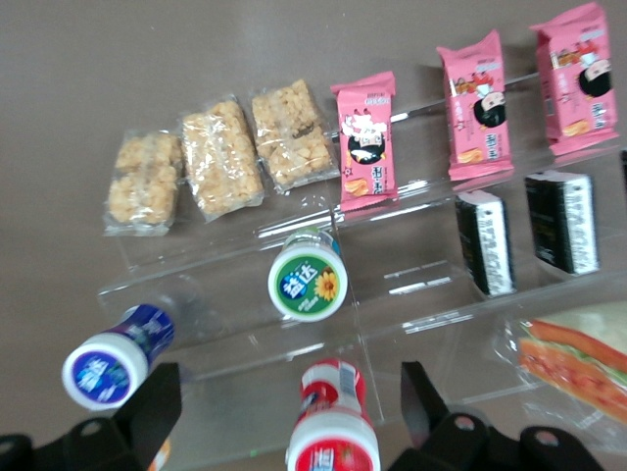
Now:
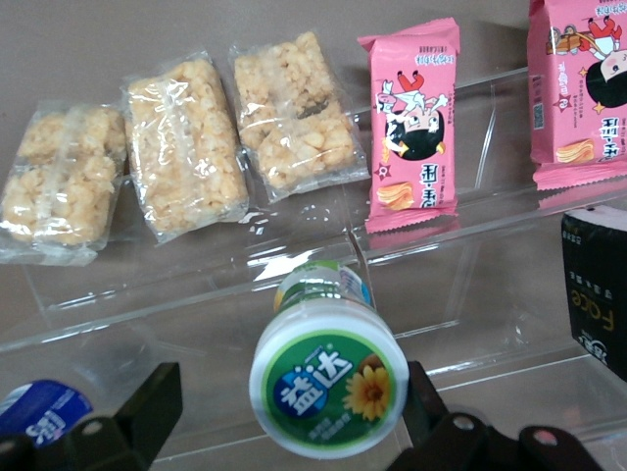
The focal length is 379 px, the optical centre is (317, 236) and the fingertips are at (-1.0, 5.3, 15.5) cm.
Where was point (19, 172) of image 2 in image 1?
[117, 178]
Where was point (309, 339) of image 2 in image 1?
[296, 259]
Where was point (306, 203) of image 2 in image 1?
[302, 194]
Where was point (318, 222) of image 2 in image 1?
[311, 206]
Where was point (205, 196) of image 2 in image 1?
[236, 190]
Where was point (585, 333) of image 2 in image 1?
[466, 266]
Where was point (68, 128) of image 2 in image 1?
[146, 148]
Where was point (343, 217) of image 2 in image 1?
[327, 202]
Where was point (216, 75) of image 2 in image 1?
[239, 109]
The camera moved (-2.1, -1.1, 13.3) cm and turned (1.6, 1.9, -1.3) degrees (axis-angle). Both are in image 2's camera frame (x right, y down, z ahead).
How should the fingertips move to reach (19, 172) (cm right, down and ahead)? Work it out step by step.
Same point in image 1: (117, 178)
Lens distortion: small
With the camera's turn undone = (117, 178) rotated by (-1.6, -1.9, 1.3) degrees = (103, 183)
Shift in x = 103 - 19 = 84 px
Pixels from centre = 103 - 317 = -214 px
Depth = (focal length * move right - pixels from centre * move ahead) / shift = (379 * (-2.1) - (-214) * 13.3) / 84 = (-795.9 - (-2846.2)) / 84 = 2050.3 / 84 = 24.4 cm
Right of the camera: about -19.5 cm
Down from the camera: about -4.2 cm
Offset = (right, down, depth) - fingertips = (-19.5, -4.2, 24.4) - (-1.0, 5.3, 15.5) = (-18.5, -9.5, 8.9) cm
Between the fingers? no
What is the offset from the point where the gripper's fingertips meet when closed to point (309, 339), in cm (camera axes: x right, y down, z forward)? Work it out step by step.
Same point in image 1: (296, 259)
Lens distortion: small
With the camera's turn undone = (296, 259) rotated by (-1.6, -1.9, 1.3) degrees = (283, 269)
Shift in y = 269 - 339 = -70 px
Pixels from centre = 269 - 236 = 33 px
Depth = (focal length * move down - pixels from centre * move ahead) / shift = (379 * (-1.1) - 33 * 13.3) / (-70) = (-416.9 - 438.9) / (-70) = -855.8 / (-70) = 12.2 cm
Right of the camera = (x - centre x) * depth / focal length = (309 - 317) * 12.2 / 379 = -0.3 cm
Down from the camera = (y - centre y) * depth / focal length = (339 - 236) * 12.2 / 379 = 3.3 cm
Offset = (right, down, depth) - fingertips = (-0.3, 3.3, 12.2) - (-1.0, 5.3, 15.5) = (0.7, -2.0, -3.3) cm
Between the fingers? no
